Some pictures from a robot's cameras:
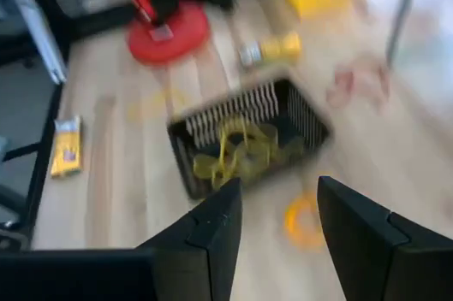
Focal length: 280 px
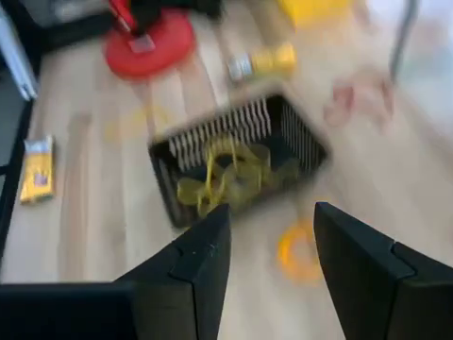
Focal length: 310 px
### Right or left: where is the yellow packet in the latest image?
Left

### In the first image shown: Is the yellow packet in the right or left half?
Left

